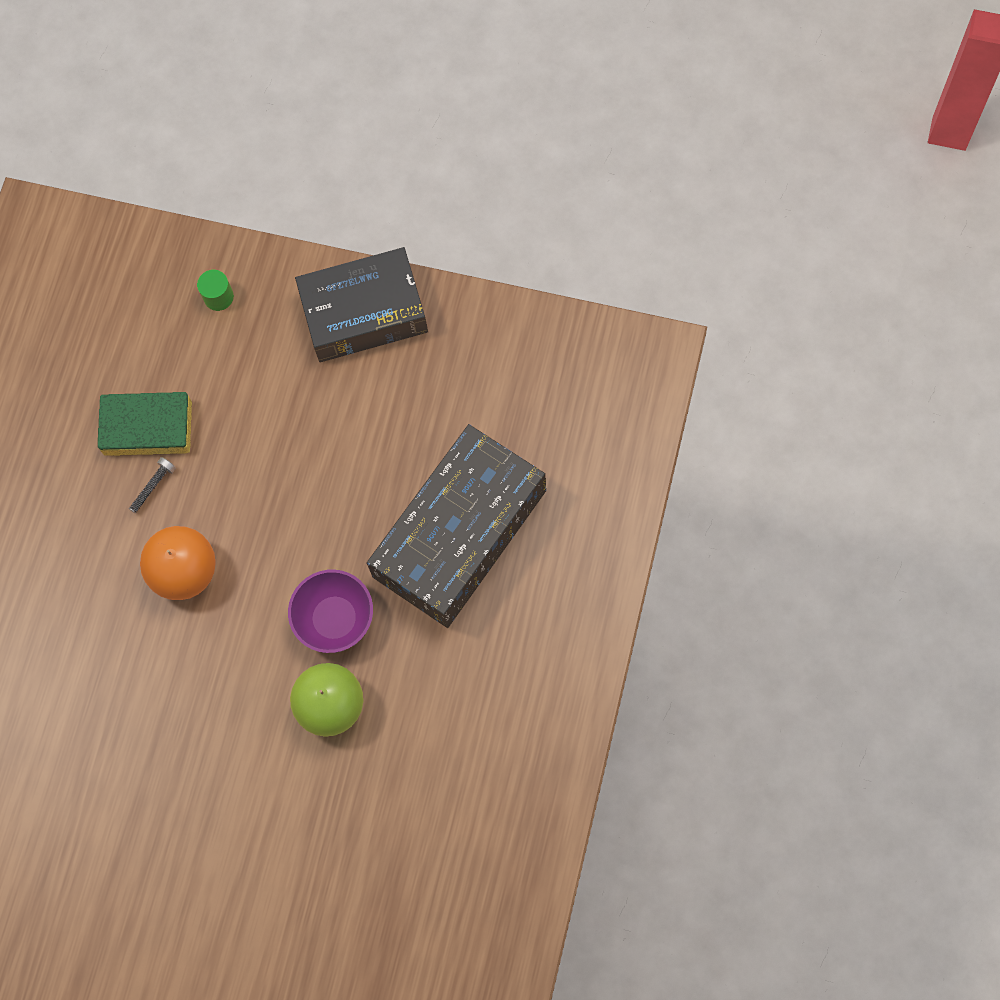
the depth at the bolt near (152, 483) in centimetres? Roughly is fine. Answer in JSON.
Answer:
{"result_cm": 182}
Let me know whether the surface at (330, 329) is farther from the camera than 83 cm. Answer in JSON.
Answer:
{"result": true}
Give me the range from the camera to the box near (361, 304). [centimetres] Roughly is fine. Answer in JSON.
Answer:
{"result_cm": 184}
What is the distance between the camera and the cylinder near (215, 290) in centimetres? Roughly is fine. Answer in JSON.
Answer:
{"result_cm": 186}
